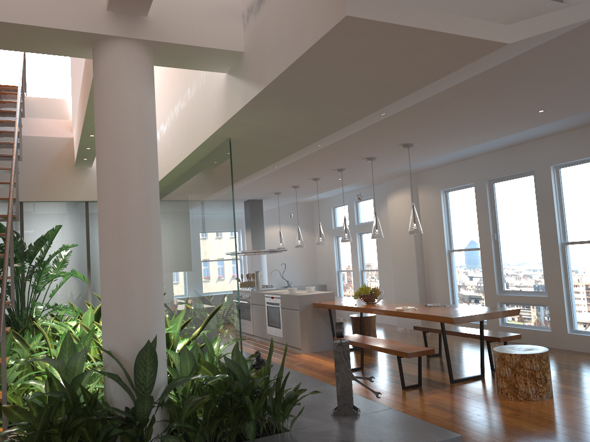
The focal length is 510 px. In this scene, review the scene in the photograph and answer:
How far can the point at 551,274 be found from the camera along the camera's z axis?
6585 millimetres

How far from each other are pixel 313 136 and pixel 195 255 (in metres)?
1.67

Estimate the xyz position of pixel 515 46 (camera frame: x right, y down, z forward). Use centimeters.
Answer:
(113, -89, 262)

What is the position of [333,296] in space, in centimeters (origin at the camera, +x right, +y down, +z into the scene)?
(57, 112, 758)

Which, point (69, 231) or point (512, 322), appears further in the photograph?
point (512, 322)

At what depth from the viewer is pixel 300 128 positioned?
364cm

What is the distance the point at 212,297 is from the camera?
4268mm

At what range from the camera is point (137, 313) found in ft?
8.63

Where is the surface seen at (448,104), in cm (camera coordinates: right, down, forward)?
(126, -96, 418)

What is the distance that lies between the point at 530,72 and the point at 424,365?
3725mm

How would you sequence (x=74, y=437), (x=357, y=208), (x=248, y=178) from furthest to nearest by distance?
1. (x=357, y=208)
2. (x=248, y=178)
3. (x=74, y=437)

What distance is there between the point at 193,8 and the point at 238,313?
2.03 m

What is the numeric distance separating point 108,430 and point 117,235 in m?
0.97

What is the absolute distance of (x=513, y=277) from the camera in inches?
284

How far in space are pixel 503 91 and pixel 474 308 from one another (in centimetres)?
245

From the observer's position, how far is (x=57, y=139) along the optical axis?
256 inches

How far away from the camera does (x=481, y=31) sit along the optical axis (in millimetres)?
2294

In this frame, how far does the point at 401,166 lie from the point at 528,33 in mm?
4603

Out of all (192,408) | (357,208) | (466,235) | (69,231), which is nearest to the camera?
(192,408)

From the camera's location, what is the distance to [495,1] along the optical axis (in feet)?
8.33

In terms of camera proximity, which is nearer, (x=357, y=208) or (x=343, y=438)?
(x=343, y=438)

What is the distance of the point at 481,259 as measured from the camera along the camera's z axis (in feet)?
25.1

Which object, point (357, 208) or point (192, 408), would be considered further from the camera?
point (357, 208)
